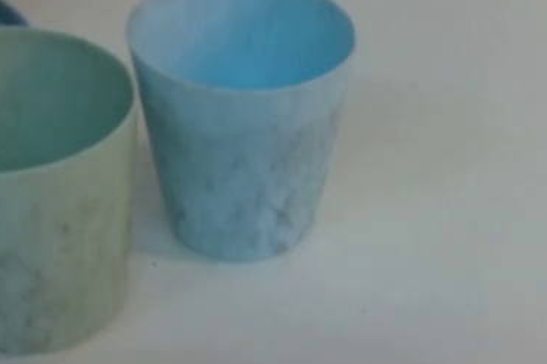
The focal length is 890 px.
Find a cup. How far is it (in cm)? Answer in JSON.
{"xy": [0, 190], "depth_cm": 25.0}
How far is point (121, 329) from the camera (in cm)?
32.3
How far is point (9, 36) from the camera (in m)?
0.298
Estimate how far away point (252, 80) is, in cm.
36.5
